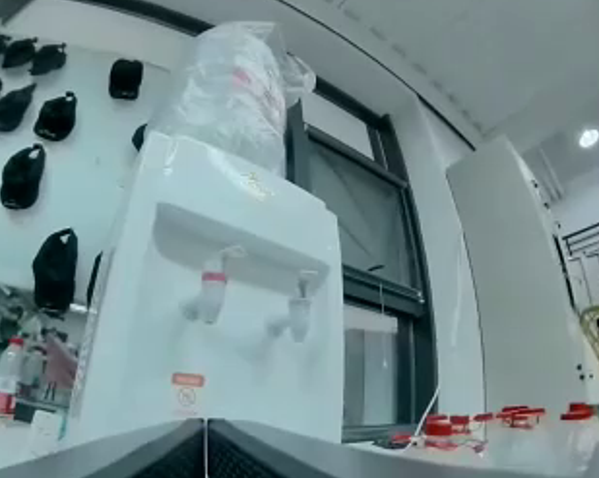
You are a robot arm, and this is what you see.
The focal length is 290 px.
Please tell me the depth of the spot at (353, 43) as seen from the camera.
194.5 cm
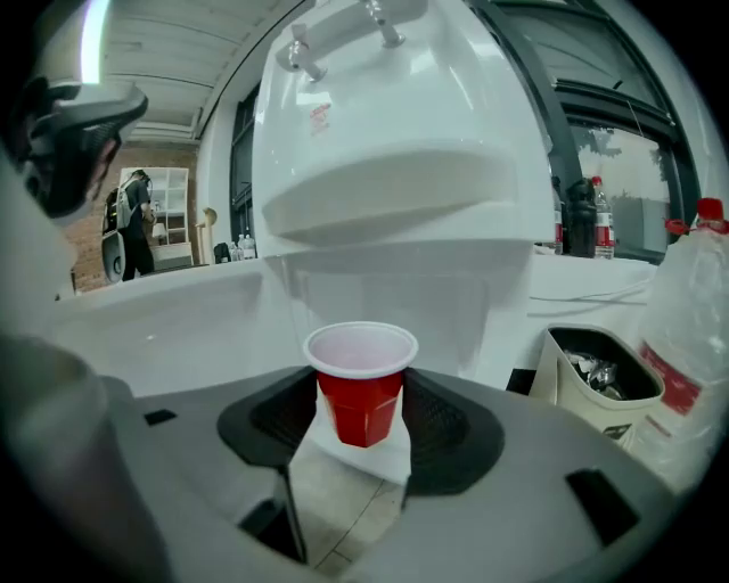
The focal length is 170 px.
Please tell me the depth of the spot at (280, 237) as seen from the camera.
17.9 cm
